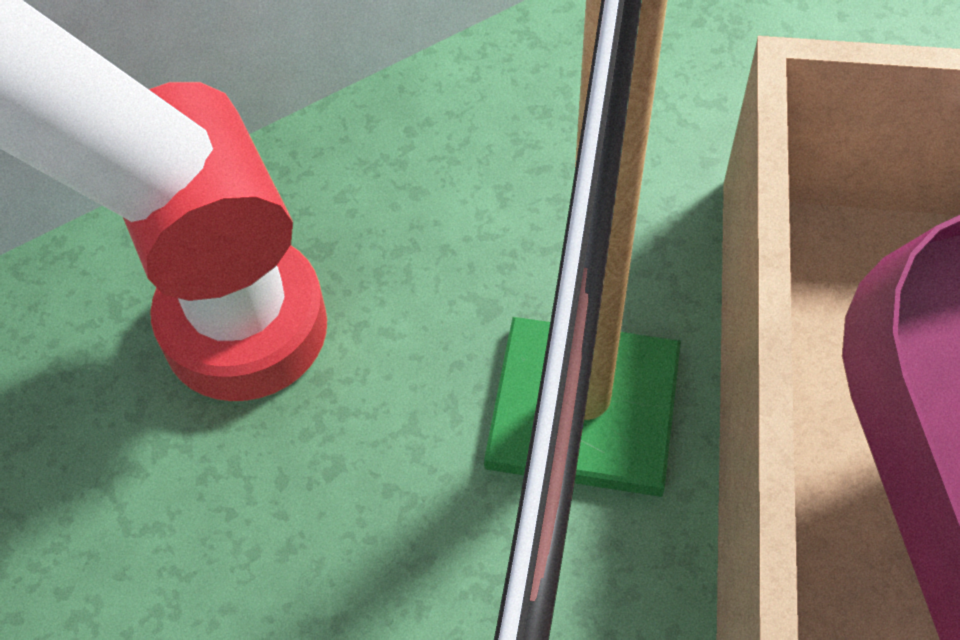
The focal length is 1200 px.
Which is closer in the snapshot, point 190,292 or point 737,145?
point 190,292

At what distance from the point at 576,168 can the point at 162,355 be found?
0.43m

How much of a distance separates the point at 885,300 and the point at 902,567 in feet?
0.56

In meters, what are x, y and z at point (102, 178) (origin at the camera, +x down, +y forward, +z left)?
(-0.058, 0.493, 0.155)

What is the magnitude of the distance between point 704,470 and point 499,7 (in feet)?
1.14

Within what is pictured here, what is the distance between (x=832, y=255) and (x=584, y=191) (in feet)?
1.46

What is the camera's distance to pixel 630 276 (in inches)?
26.92

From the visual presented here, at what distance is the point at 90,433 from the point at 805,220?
41.8 cm

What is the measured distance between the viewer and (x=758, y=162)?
0.57m

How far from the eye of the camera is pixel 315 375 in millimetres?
655

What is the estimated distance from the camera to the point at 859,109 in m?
0.63

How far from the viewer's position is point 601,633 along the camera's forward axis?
576mm

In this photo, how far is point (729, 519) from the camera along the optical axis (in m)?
0.56

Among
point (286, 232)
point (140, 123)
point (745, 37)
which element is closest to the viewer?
point (140, 123)

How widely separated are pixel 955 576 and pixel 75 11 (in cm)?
48.8

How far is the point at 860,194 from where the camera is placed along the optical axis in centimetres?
69.1

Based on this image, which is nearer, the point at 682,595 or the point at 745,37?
the point at 682,595

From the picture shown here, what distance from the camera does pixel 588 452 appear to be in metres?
0.61

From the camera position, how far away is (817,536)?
1.955 feet

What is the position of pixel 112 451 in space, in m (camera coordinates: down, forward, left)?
(0.069, 0.634, 0.194)

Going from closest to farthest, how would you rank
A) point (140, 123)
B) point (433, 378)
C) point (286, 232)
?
point (140, 123) < point (286, 232) < point (433, 378)

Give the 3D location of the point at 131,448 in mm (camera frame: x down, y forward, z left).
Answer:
(68, 635, 184)

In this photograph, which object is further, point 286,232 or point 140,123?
point 286,232
